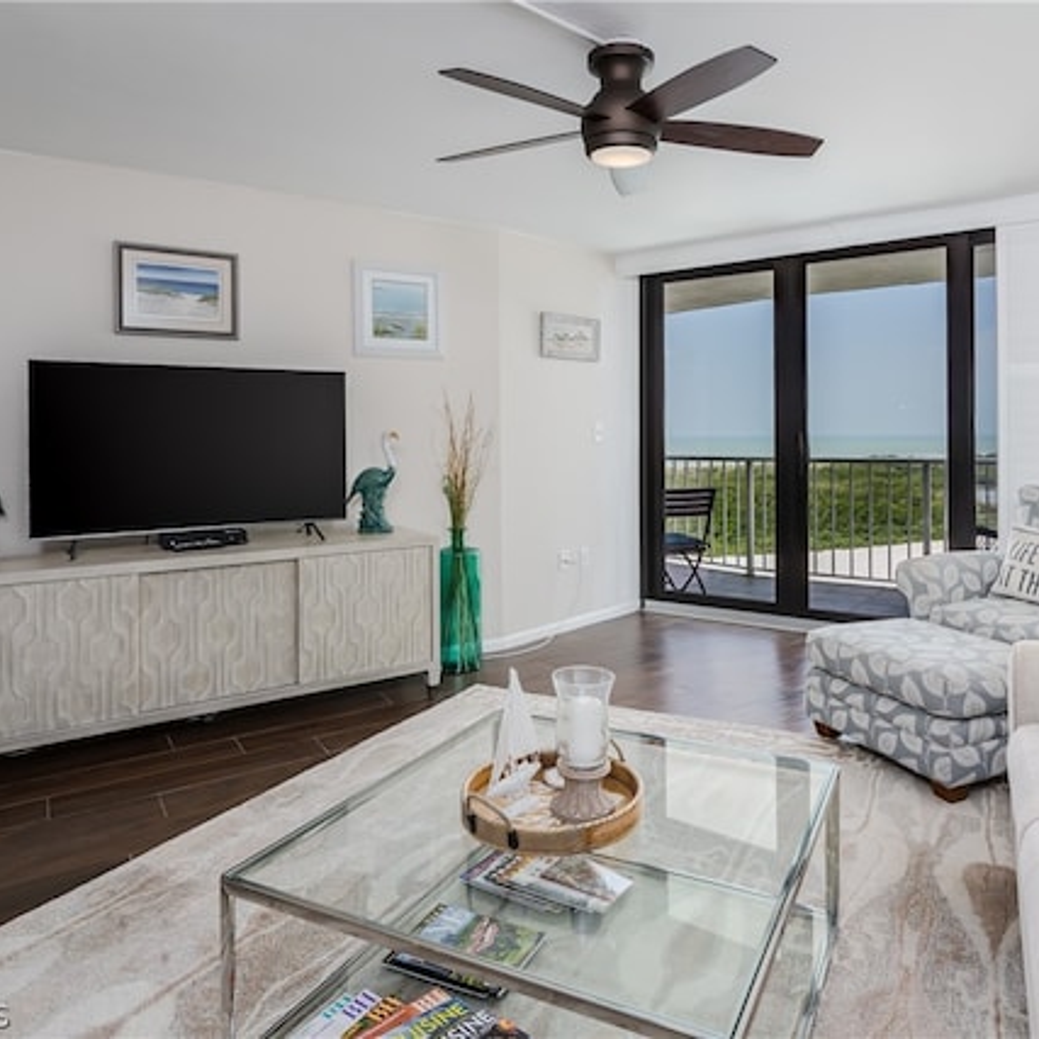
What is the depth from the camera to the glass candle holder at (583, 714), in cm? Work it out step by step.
Opposite edges: (583, 664), (583, 778)
True size parallel to the image plane ~ 22.2 cm
Size in the image = 778 - 664 = 114 px
Focal length ~ 830 px
Distance from the camera = focal length * true size / size in the image = 830 * 22.2 / 114 = 161.6 cm
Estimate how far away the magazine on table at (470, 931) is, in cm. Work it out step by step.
Opposite edges: (420, 919), (536, 953)
True size parallel to the image plane ~ 20.5 cm
Size in the image = sqrt((536 - 420)**2 + (953 - 919)**2) = 121 px
Distance from the camera = focal length * true size / size in the image = 830 * 20.5 / 121 = 140.6 cm
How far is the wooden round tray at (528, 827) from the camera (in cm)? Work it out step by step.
Opposite edges: (459, 802), (643, 802)
True size parallel to the image plane ~ 34.0 cm
Size in the image = 643 - 459 = 184 px
Distance from the camera = focal length * true size / size in the image = 830 * 34.0 / 184 = 153.4 cm
